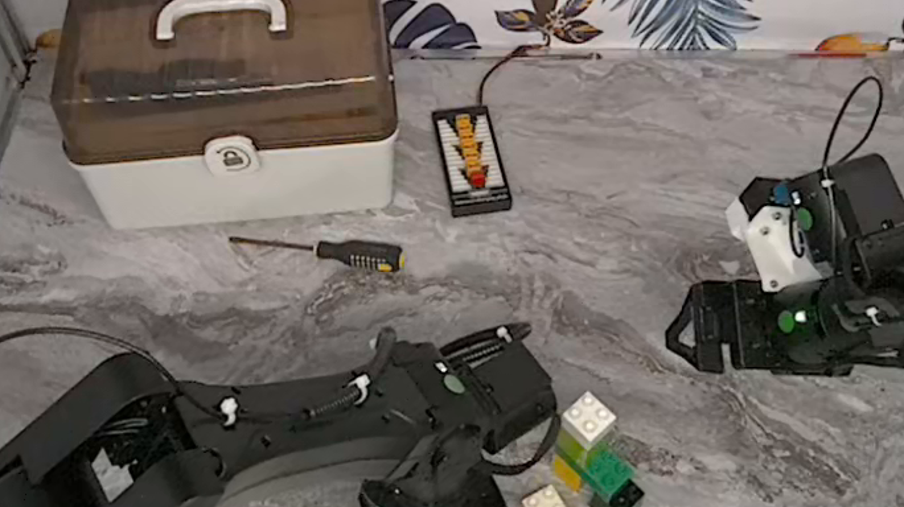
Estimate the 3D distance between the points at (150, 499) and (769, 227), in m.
0.500
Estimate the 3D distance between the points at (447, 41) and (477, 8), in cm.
6.3
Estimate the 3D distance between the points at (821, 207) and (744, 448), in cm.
36.4
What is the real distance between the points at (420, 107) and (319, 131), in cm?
21.9
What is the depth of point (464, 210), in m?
1.074
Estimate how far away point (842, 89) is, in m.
1.208
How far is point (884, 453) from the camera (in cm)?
91.2
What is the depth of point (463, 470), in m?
0.674
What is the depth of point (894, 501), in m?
0.884
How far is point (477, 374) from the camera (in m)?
0.717
